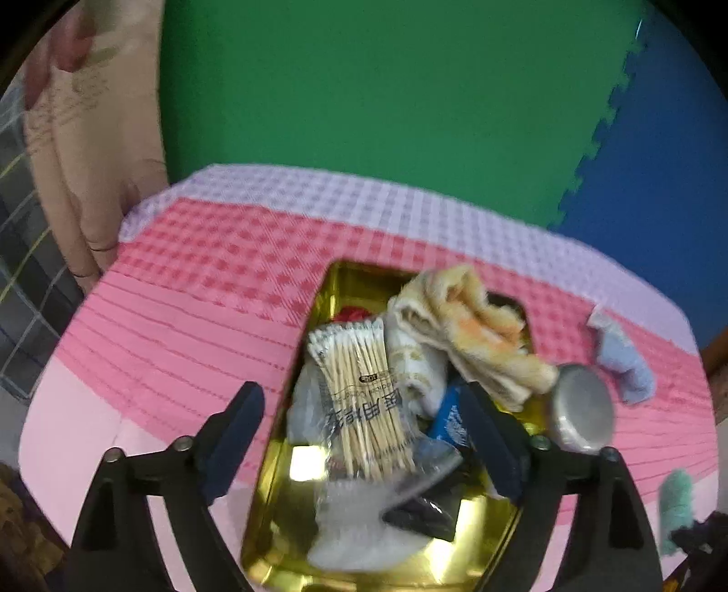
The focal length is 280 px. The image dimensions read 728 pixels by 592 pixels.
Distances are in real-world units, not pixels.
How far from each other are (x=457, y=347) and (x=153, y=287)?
0.990ft

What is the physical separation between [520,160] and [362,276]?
33.7 centimetres

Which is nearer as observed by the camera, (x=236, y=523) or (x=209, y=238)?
(x=236, y=523)

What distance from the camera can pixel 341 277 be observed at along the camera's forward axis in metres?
0.229

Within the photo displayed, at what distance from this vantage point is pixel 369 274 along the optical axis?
0.742 ft

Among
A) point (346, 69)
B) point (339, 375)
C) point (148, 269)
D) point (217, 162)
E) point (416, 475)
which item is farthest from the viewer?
point (217, 162)

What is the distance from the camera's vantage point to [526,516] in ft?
0.136

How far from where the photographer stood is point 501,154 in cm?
34.3

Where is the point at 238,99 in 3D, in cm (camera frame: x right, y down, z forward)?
(-20.9, -35.4, 34.1)

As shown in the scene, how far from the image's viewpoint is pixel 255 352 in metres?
0.218

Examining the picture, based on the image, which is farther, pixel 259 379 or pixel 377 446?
pixel 259 379

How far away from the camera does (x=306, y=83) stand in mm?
315

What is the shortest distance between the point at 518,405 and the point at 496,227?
306 millimetres

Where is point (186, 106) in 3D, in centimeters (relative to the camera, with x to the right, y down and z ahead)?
(-33.4, -38.4, 34.7)

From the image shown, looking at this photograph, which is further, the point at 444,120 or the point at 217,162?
the point at 217,162

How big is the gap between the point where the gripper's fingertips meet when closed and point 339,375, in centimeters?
3.2

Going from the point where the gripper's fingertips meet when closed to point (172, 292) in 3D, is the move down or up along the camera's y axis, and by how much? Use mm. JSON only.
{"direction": "up", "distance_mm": 51}

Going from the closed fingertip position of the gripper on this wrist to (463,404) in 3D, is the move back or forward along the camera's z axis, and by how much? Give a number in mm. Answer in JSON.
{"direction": "back", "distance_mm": 27}

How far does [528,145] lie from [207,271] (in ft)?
1.543

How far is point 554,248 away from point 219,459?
1.613 ft

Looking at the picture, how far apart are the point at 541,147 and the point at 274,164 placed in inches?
17.50

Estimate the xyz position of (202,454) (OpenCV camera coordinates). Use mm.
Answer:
(-45, 42, 62)

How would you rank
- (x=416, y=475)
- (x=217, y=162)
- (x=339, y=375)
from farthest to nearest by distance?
(x=217, y=162), (x=339, y=375), (x=416, y=475)

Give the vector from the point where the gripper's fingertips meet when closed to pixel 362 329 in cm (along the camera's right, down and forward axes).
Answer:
(0.0, -2.2, 4.3)

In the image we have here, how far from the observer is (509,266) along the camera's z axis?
1.087 feet

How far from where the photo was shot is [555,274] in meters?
0.336

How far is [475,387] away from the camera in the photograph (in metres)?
0.101
